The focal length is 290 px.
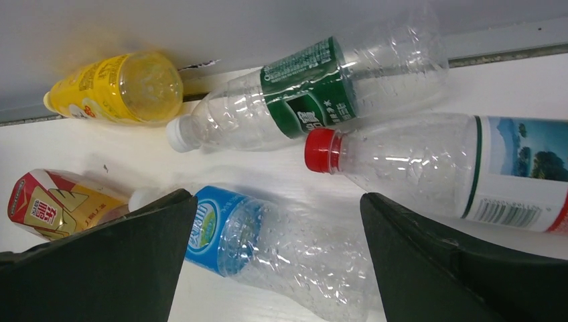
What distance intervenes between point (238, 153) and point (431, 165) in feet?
0.56

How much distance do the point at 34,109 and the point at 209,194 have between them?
0.40 meters

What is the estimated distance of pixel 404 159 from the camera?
17.9 cm

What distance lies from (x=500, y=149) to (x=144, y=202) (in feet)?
0.86

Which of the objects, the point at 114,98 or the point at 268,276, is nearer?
the point at 268,276

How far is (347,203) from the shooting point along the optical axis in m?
0.23

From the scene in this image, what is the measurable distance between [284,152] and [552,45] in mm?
209

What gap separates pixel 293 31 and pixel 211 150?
0.14 metres

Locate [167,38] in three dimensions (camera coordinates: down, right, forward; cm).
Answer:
(-10.8, -10.2, 25.6)

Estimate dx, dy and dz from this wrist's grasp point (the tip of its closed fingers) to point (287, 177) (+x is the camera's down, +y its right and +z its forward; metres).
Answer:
(-0.003, 0.007, 0.105)

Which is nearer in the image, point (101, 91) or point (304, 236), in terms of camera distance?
point (304, 236)

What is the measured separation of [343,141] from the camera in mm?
198

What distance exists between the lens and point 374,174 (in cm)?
19.3

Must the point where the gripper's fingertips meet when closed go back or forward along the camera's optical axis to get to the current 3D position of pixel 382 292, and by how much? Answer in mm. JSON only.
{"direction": "back", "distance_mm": 29}

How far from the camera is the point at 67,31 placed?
0.849 feet

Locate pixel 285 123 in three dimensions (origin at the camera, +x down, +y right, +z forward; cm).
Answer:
(-2.6, 0.2, 21.0)

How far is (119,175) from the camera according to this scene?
1.102ft

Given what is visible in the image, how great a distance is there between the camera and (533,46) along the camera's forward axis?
0.20 m

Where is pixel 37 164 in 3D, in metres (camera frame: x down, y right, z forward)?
(0.007, -0.346, 0.404)

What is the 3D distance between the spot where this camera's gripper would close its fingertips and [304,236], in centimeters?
7.0

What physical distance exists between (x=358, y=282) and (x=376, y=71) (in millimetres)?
144

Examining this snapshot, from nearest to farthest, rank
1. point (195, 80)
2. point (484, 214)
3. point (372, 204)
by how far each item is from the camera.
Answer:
1. point (372, 204)
2. point (484, 214)
3. point (195, 80)

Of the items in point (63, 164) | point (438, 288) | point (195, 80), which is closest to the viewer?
point (438, 288)

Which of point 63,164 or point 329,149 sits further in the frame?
point 63,164

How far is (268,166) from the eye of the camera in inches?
10.37

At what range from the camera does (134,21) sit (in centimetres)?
23.6

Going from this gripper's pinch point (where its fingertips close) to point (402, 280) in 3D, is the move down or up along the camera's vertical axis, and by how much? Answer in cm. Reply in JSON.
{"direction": "down", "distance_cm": 2.3}
